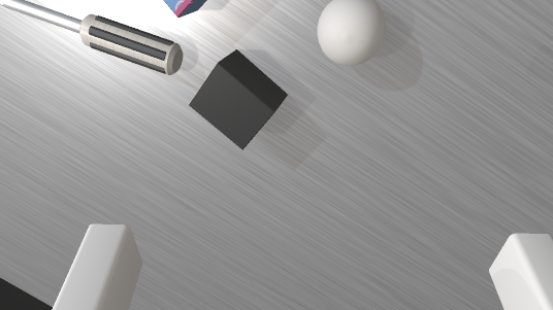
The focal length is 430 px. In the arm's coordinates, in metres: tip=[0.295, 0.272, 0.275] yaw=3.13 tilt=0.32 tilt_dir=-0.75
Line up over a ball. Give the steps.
Ball: pixel (351, 29)
Going straight down, the gripper lands at: (374, 54)
Gap right in the picture ≈ -0.014 m
Gap up in the picture ≈ 0.024 m
Picture right, in the arm's axes = (cos(yaw), sin(yaw)) = (cos(3.13), sin(3.13)) = (-1.000, 0.012)
Picture up, in the arm's axes = (-sin(yaw), cos(yaw)) = (-0.012, -1.000)
Move = gap right × picture right + gap up × picture up = -0.014 × (-1.000, 0.012) + 0.024 × (-0.012, -1.000) = (0.014, -0.024) m
Goal = tip + move = (0.295, 0.272) + (0.014, -0.024) = (0.309, 0.248) m
Length of the move = √(0.014² + (-0.024)²) = 0.028 m
Lined up before moving (within 0.02 m)? 0.028 ≥ 0.02, so no
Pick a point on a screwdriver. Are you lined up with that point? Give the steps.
Screwdriver: pixel (106, 35)
Going straight down, the gripper lands at: (374, 54)
Gap right in the picture ≈ -0.191 m
Gap up in the picture ≈ 0.004 m
Picture right, in the arm's axes = (cos(yaw), sin(yaw)) = (cos(3.13), sin(3.13)) = (-1.000, 0.012)
Picture up, in the arm's axes = (-sin(yaw), cos(yaw)) = (-0.012, -1.000)
Move = gap right × picture right + gap up × picture up = -0.191 × (-1.000, 0.012) + 0.004 × (-0.012, -1.000) = (0.191, -0.006) m
Goal = tip + move = (0.295, 0.272) + (0.191, -0.006) = (0.486, 0.266) m
Length of the move = √(0.191² + (-0.006)²) = 0.191 m
Lined up (within 0.02 m)? 0.191 ≥ 0.02, so no
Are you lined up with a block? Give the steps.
Block: pixel (237, 98)
Going straight down, the gripper lands at: (374, 54)
Gap right in the picture ≈ -0.087 m
Gap up in the picture ≈ -0.027 m
Picture right, in the arm's axes = (cos(yaw), sin(yaw)) = (cos(3.13), sin(3.13)) = (-1.000, 0.012)
Picture up, in the arm's axes = (-sin(yaw), cos(yaw)) = (-0.012, -1.000)
Move = gap right × picture right + gap up × picture up = -0.087 × (-1.000, 0.012) + (-0.027) × (-0.012, -1.000) = (0.087, 0.026) m
Goal = tip + move = (0.295, 0.272) + (0.087, 0.026) = (0.382, 0.298) m
Length of the move = √(0.087² + 0.026²) = 0.091 m
Lined up (within 0.02 m)? 0.091 ≥ 0.02, so no
